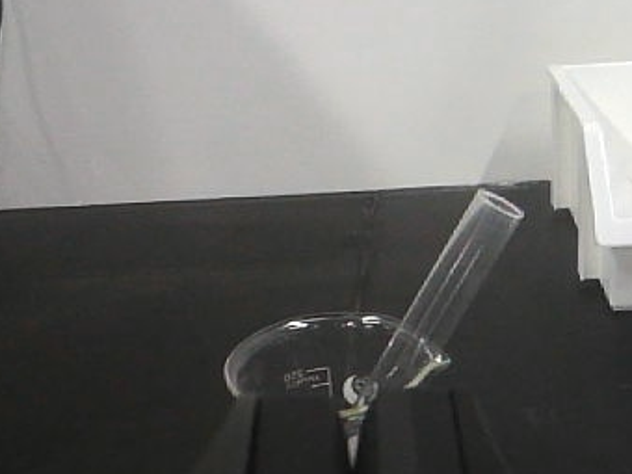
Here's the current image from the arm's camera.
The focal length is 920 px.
From the camera's viewpoint, is the spot at pixel (15, 238) closer in than the spot at pixel (339, 458)? Answer yes or no.
=> no
Which sits in front relative to the camera, the spot at pixel (625, 268) or the spot at pixel (149, 183)?
=> the spot at pixel (625, 268)
The spot at pixel (316, 439) and the spot at pixel (251, 73): which is further from the camera?
=> the spot at pixel (251, 73)
Find the depth of the spot at pixel (393, 140). (Unit: cm)
=> about 81.1 centimetres
Determine the distance from the spot at pixel (251, 73) to the spot at pixel (15, 238). (Unit: cm)
=> about 24.8 centimetres
